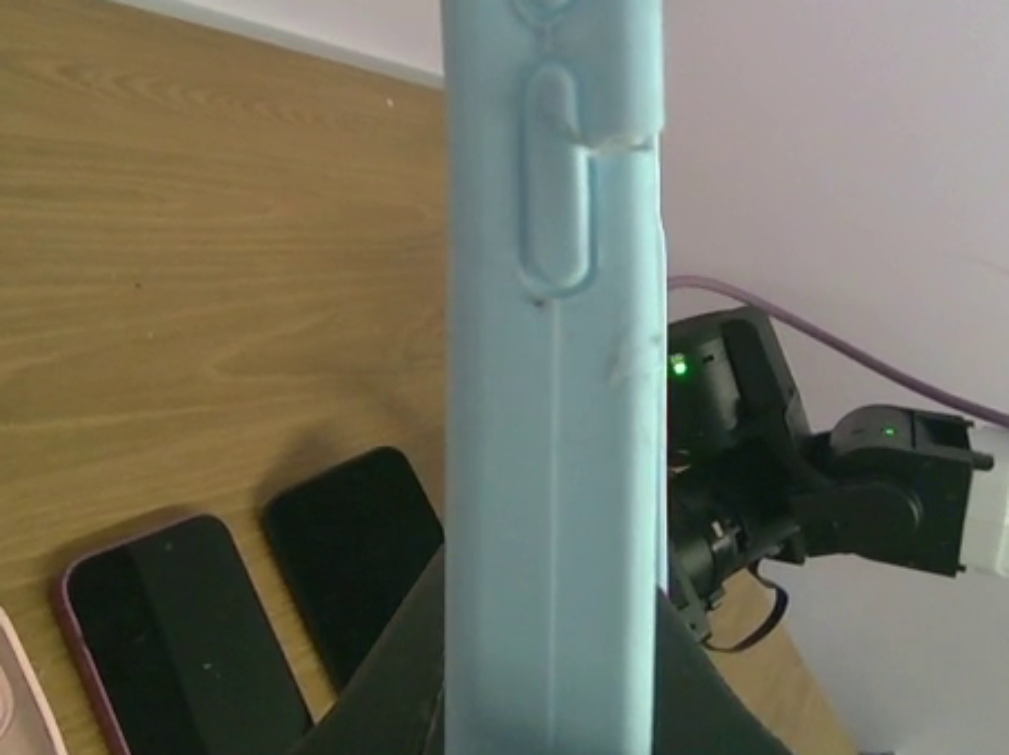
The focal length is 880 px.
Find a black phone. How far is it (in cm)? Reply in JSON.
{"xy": [201, 707], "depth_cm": 29.8}
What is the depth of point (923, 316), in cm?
73.6
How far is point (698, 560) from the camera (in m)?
0.401
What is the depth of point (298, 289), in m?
0.476
